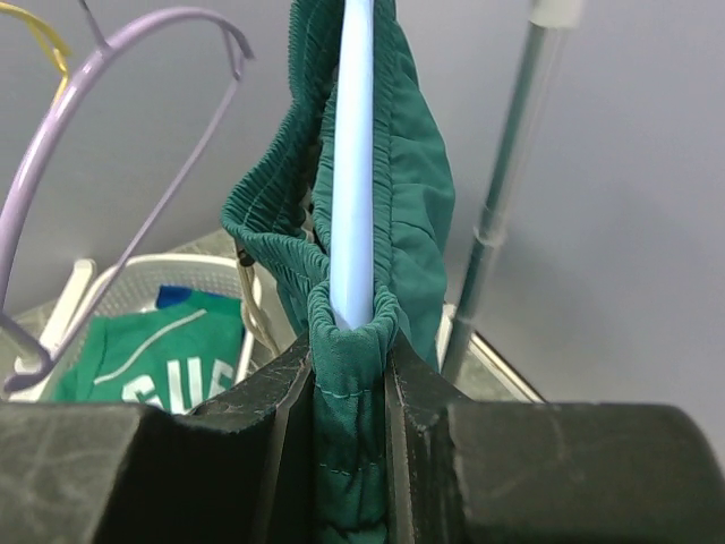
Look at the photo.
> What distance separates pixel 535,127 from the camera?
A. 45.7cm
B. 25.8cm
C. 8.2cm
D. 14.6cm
B. 25.8cm
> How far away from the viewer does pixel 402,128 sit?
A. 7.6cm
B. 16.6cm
B. 16.6cm
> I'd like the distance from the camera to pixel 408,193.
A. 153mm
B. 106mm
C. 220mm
A. 153mm
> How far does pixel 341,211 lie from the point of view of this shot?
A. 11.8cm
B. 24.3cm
A. 11.8cm
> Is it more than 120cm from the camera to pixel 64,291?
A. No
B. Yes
A. No
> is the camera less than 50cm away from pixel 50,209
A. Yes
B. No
B. No
